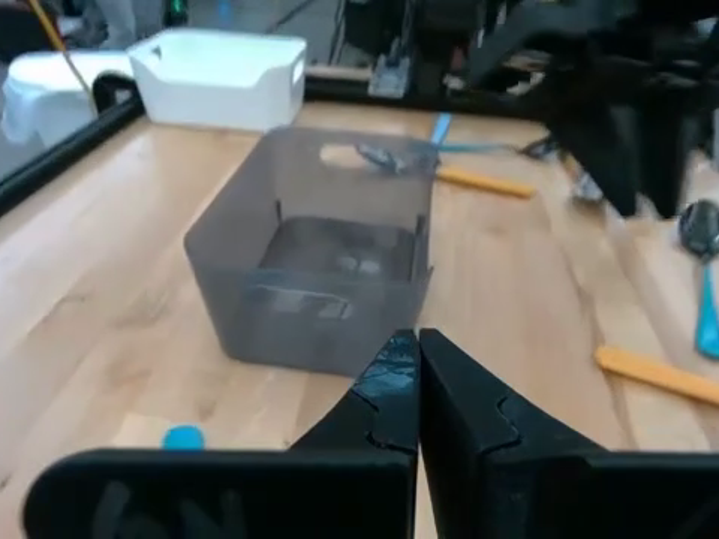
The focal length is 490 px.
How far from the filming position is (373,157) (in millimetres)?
411

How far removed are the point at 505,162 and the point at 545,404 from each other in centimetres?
35.3

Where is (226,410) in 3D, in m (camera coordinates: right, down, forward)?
(-0.076, 0.081, 0.279)

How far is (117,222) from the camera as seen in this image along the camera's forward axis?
431mm

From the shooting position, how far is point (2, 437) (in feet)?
0.846

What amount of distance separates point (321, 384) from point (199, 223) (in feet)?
0.393

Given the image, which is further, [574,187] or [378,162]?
[574,187]

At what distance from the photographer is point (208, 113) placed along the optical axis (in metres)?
0.589

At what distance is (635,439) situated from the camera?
271mm

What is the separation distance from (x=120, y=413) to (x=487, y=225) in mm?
335

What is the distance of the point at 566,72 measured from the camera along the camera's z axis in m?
0.245

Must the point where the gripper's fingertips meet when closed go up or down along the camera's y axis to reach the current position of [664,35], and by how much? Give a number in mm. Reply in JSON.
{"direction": "up", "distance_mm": 145}

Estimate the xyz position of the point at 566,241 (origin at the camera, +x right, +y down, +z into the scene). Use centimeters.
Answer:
(18.7, -2.5, 43.4)

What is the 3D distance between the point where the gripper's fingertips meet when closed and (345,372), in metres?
0.197

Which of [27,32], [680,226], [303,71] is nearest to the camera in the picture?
[680,226]

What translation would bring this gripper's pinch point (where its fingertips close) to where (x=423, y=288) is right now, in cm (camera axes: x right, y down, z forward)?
(2.3, -1.0, 15.6)

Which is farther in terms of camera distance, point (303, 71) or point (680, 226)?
point (303, 71)

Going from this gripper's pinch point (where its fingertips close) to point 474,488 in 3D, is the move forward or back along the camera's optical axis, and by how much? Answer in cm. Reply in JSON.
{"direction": "back", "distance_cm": 4.6}

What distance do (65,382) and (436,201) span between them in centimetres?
34.9

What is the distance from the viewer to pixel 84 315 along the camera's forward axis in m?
0.335

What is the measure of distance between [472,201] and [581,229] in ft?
0.351

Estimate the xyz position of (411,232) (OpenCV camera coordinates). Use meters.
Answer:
(0.046, -0.033, 0.434)

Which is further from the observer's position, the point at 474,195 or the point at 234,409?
the point at 474,195

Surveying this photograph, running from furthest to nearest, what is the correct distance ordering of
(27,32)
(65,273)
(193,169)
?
1. (27,32)
2. (193,169)
3. (65,273)

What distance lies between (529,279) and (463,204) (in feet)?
0.408

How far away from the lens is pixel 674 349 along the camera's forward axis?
0.330 metres

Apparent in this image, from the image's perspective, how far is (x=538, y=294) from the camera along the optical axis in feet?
1.224
